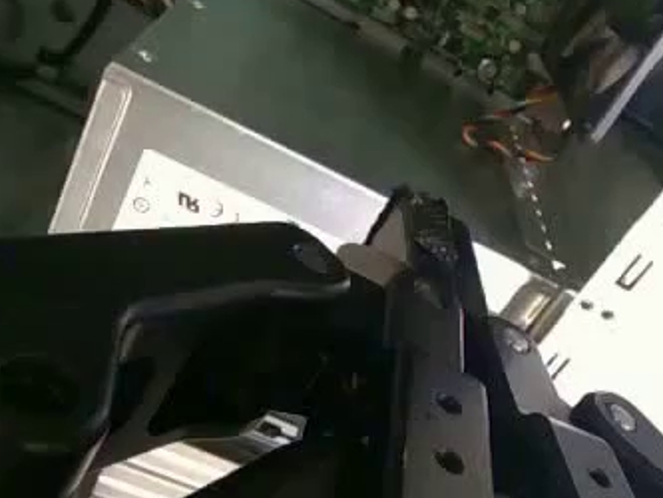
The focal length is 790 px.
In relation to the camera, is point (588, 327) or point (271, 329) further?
point (588, 327)

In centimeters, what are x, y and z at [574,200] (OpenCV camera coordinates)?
(8.1, -1.6, 25.6)

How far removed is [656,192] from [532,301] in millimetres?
49

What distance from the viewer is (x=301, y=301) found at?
0.103 metres

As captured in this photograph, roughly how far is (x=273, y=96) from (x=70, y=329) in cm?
16.9

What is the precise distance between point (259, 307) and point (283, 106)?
14.7 centimetres

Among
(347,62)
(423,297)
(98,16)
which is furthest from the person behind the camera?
(98,16)

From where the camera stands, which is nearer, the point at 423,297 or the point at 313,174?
the point at 423,297

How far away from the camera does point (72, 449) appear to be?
68 mm

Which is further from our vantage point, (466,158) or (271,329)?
(466,158)

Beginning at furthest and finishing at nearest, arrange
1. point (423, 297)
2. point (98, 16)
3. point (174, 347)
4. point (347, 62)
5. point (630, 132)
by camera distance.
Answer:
point (98, 16)
point (347, 62)
point (630, 132)
point (423, 297)
point (174, 347)

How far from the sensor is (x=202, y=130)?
21.4 centimetres

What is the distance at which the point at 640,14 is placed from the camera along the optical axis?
0.216m

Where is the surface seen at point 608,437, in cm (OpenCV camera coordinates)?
(3.7, 2.5, 10.2)

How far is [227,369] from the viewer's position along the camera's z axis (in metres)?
0.103

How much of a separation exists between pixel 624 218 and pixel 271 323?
0.459 ft

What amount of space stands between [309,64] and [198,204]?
8.1 centimetres

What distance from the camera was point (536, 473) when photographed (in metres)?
0.090

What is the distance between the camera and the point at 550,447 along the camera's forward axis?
9.0 cm

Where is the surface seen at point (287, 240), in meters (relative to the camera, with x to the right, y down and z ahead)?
(-0.006, -0.001, 0.112)

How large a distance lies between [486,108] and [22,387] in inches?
11.73

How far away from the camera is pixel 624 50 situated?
0.699ft

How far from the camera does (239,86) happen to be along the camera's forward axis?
0.765 feet
